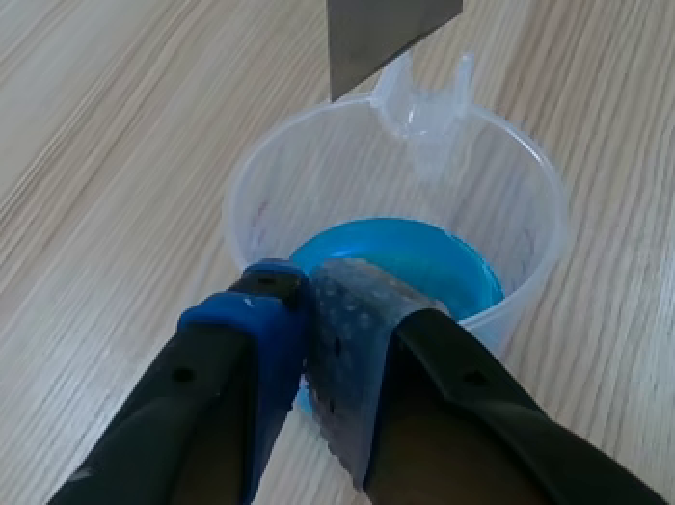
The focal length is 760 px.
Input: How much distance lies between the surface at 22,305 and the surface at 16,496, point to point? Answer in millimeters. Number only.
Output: 85
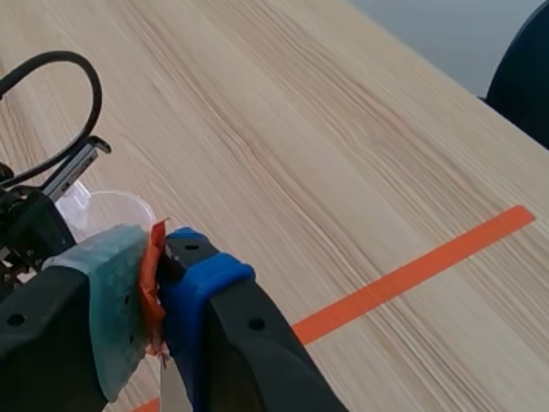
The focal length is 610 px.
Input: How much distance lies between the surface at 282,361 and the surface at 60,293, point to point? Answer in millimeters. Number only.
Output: 37
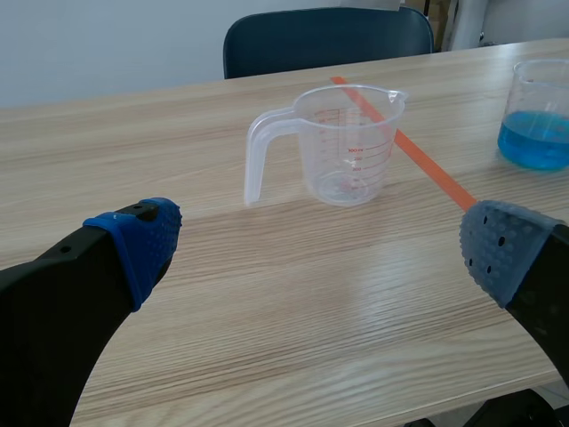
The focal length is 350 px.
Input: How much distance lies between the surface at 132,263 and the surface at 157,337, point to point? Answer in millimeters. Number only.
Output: 160
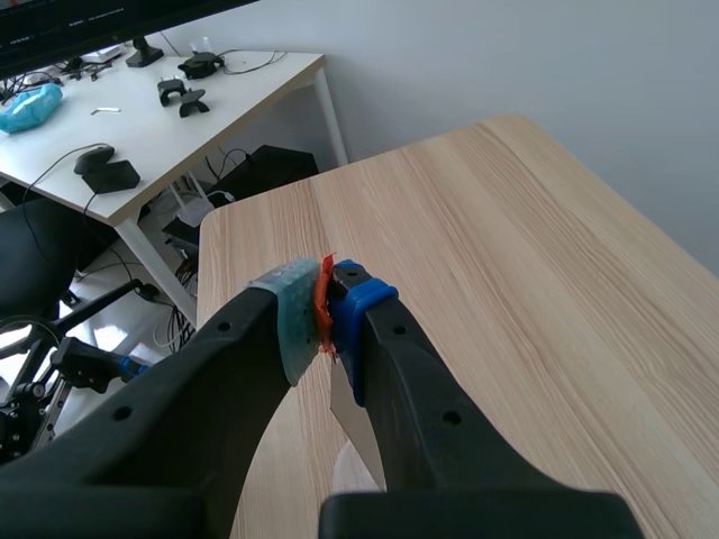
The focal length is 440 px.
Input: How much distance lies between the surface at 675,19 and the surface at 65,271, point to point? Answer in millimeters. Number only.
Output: 1458
